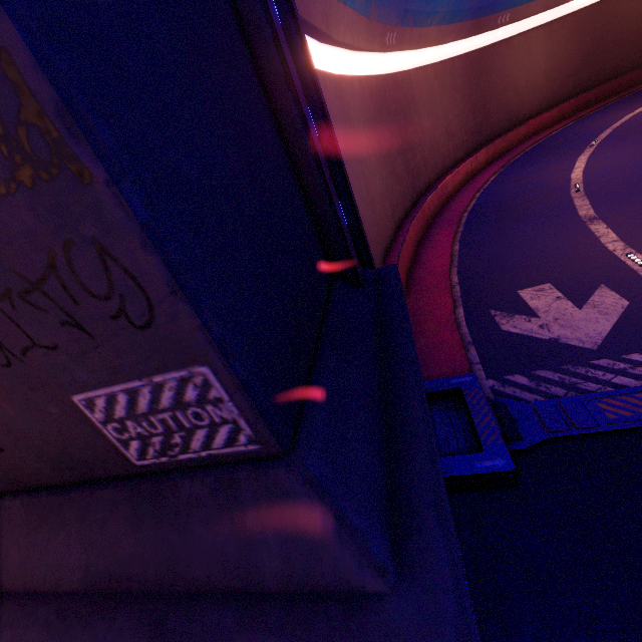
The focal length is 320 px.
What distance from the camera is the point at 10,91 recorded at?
3.27 feet

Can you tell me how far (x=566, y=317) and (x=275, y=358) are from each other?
9.51 meters

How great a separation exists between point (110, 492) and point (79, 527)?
353 millimetres

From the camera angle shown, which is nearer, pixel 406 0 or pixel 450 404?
pixel 450 404

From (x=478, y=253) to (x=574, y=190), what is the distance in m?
6.82

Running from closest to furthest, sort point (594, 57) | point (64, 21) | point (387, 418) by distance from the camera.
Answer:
1. point (64, 21)
2. point (387, 418)
3. point (594, 57)

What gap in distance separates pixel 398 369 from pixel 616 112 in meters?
35.7

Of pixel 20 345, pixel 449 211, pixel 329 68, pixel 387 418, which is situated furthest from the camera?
pixel 449 211

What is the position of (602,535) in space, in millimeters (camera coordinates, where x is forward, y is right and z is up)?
(4625, 4054, -3086)

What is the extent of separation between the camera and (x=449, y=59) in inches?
830

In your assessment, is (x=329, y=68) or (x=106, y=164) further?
(x=329, y=68)

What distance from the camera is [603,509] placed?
4.87m

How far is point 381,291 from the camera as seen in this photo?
13.8 feet

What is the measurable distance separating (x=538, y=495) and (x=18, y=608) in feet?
21.5

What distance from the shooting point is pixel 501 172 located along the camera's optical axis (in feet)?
74.4

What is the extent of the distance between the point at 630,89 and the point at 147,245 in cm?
4626

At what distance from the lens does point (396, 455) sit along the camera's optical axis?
2.11 m

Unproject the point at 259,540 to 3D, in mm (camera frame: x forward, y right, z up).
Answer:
(1755, -337, -1198)

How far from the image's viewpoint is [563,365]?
729 cm

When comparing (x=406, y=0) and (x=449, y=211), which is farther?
(x=449, y=211)

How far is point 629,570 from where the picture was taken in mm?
4238

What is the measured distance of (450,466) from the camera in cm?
580

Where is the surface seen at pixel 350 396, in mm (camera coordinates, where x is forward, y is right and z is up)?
(2371, 219, -559)
